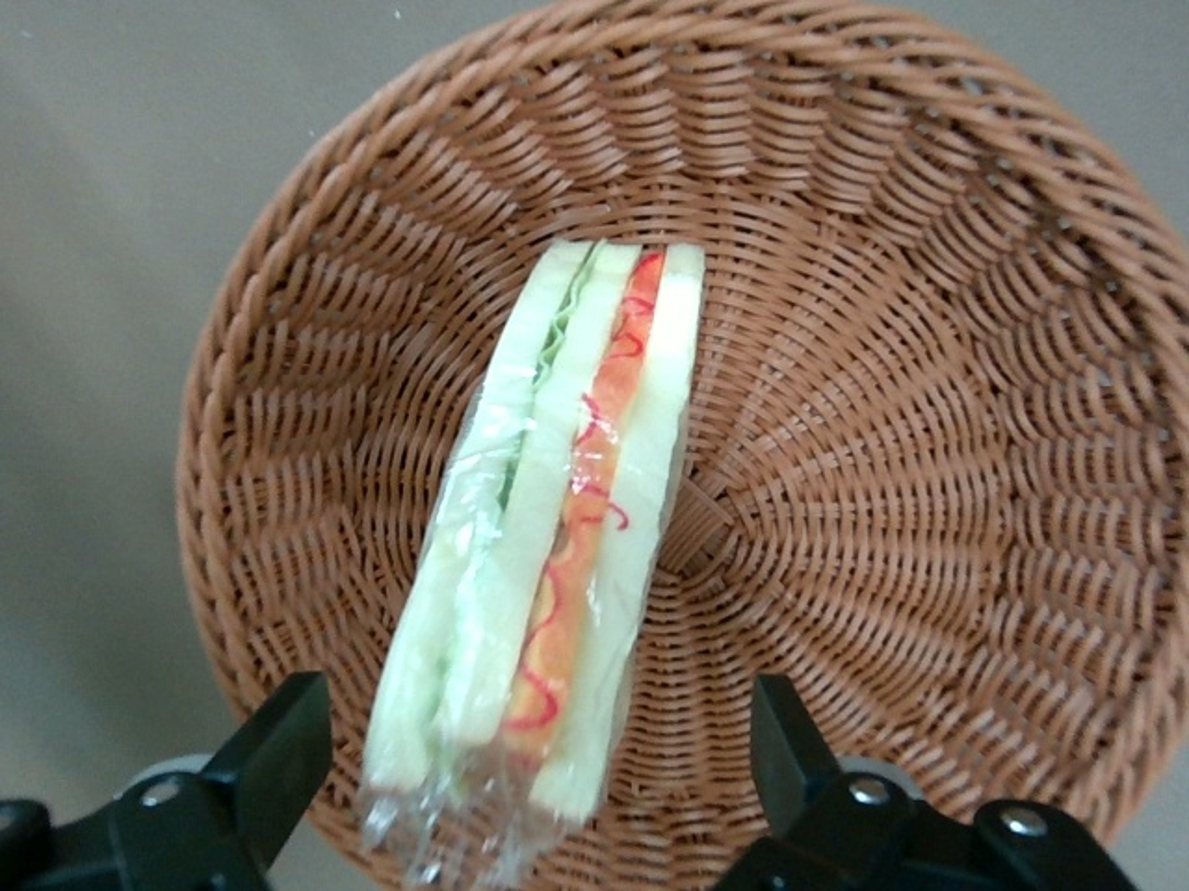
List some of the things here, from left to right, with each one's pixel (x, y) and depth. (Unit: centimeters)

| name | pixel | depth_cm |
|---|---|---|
| wrapped sandwich | [506, 669] | 14.0 |
| brown wicker basket | [933, 485] | 22.7 |

